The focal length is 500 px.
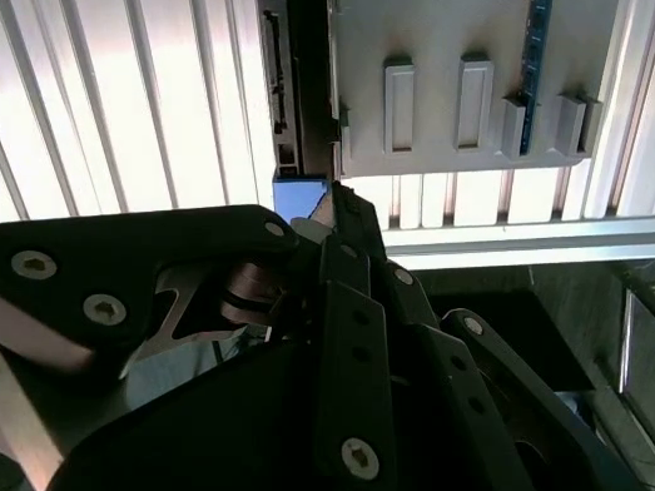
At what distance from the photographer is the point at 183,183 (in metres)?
0.355

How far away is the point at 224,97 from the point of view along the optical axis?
0.325 meters

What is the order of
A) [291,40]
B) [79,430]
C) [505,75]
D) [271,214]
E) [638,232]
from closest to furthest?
[79,430], [271,214], [291,40], [505,75], [638,232]

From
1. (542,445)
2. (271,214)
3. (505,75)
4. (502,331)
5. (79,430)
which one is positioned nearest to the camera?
(79,430)

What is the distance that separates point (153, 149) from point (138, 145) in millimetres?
11

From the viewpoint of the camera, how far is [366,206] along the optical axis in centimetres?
15.8

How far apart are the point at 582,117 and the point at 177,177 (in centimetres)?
26.8

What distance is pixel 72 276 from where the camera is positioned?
75 mm

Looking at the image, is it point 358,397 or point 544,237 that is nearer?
point 358,397

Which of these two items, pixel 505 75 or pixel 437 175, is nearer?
pixel 505 75

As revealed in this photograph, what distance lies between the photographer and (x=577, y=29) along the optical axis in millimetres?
301

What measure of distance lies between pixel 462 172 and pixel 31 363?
1.038 ft

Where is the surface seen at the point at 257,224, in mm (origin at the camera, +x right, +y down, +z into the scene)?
(-16, -5, 110)

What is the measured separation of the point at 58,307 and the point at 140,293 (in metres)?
0.013

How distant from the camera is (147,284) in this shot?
81 mm

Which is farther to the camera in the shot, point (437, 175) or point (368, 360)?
point (437, 175)

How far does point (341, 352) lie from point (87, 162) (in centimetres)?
32.4

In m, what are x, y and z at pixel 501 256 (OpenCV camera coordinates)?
(0.133, 0.008, 0.385)

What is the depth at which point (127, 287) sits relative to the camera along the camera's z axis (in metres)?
0.078

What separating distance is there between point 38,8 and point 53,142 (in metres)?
0.085

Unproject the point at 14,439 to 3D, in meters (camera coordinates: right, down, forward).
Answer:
(-0.047, 0.029, 0.072)

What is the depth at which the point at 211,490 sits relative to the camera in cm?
5.9

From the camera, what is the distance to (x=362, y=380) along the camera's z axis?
0.259 feet
